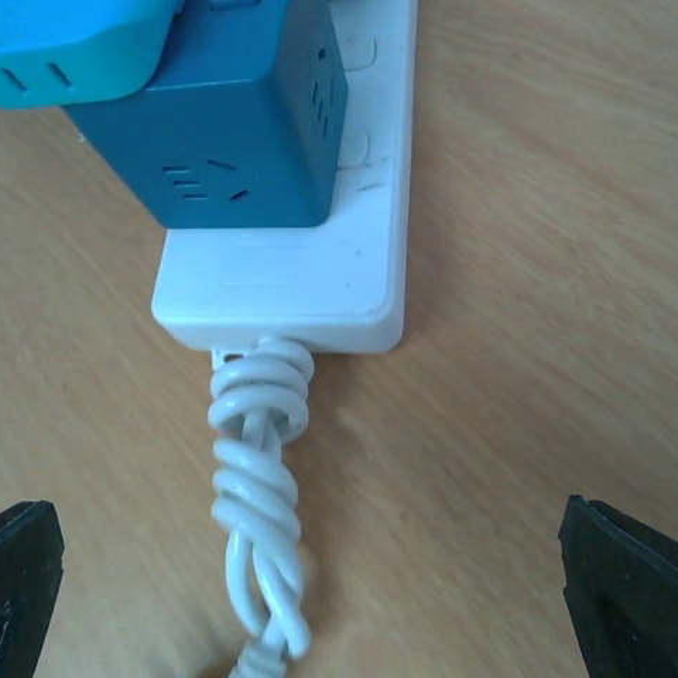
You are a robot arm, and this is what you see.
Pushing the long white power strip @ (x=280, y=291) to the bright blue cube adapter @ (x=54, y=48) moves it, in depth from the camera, closer
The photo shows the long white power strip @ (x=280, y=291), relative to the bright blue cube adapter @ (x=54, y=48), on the right.
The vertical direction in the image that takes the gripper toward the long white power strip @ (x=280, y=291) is up.
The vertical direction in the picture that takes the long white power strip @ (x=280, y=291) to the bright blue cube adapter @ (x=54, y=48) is up.
